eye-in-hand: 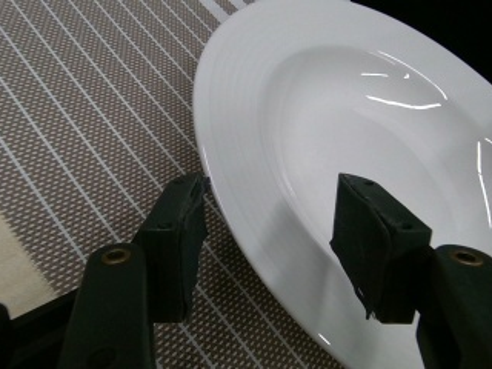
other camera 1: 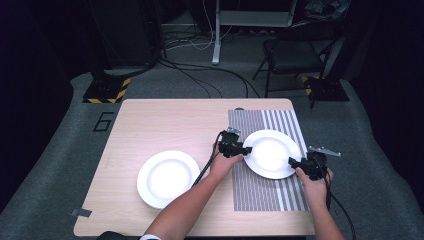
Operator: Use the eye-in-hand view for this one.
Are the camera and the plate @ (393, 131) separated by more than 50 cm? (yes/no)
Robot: no
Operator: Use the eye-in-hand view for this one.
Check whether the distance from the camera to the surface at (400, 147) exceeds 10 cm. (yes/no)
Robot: yes
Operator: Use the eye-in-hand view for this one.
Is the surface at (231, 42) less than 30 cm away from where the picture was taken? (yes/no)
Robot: yes
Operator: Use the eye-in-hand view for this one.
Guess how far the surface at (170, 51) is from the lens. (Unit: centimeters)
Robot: Somewhere near 18.1 cm.
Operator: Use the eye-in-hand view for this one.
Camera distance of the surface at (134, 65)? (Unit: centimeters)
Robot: That's 16.6 cm.
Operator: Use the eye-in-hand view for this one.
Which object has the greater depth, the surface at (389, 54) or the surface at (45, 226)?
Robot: the surface at (389, 54)
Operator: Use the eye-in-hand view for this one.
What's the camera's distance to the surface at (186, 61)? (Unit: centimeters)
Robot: About 18.0 cm from the camera.
